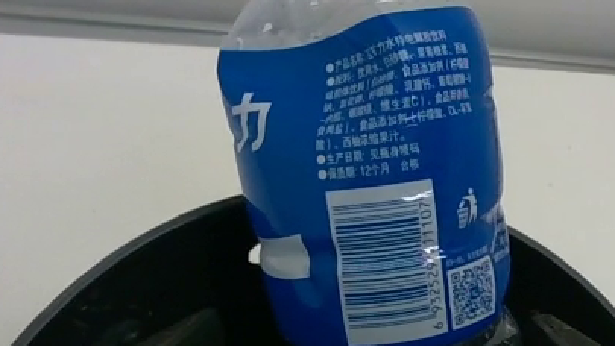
<question>aligned with the bin at (132,254) within 3 cm? Yes or no?</question>
<answer>no</answer>
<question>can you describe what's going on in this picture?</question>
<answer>a crumpled plastic bottle with a blue label is upside down or tilted over a round black container that looks like a bin. the label has white chinese text, a barcode and a qr code. behind it there's a plain pale wall with a grey strip along the top.</answer>
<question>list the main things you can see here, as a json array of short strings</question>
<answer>["crumpled plastic bottle with a blue label", "black round container", "pale wall"]</answer>
<question>Along the viewing direction, how far away is the bottle at (362,193)?</question>
<answer>11.6 cm</answer>
<question>how far ahead along the gripper direction is the bin at (132,254)</question>
<answer>1.8 cm</answer>
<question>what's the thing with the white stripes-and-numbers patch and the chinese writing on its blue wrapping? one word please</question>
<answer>bottle</answer>
